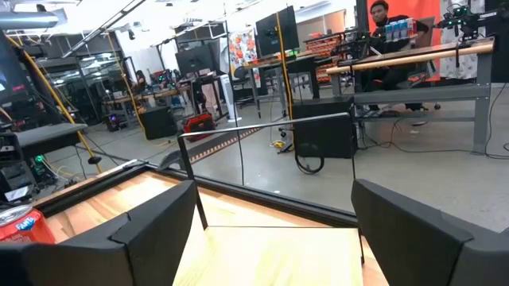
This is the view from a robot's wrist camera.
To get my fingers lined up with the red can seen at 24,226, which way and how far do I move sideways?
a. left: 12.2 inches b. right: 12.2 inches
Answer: a
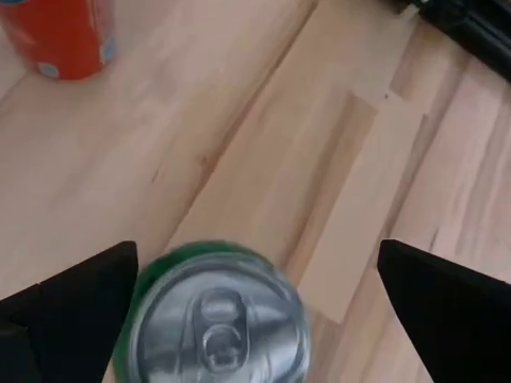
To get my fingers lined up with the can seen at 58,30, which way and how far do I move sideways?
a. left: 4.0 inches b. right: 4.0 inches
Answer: a
